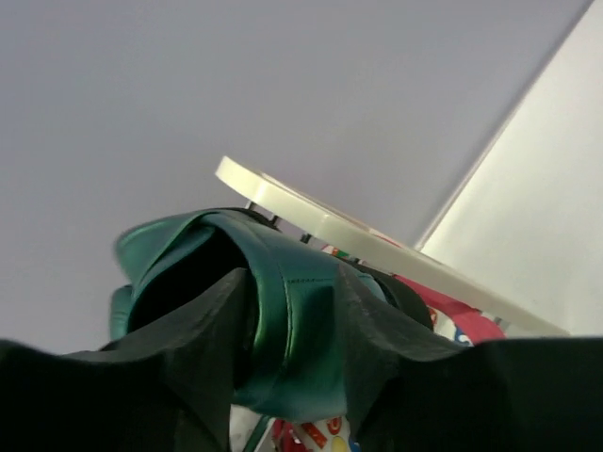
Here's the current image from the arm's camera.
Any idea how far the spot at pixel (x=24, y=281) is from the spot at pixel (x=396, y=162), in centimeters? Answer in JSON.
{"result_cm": 49.7}
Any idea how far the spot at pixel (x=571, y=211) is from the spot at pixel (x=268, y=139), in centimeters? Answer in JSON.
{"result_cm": 39.7}
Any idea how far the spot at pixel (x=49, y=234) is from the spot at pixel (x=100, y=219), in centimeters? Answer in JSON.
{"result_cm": 5.4}
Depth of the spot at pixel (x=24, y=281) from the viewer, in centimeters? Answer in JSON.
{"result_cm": 42.3}
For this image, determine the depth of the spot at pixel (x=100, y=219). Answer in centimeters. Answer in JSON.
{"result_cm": 42.2}
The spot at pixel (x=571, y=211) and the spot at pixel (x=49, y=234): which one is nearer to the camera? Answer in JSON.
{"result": "spot at pixel (x=49, y=234)"}
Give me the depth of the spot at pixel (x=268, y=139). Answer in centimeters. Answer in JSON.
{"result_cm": 45.4}
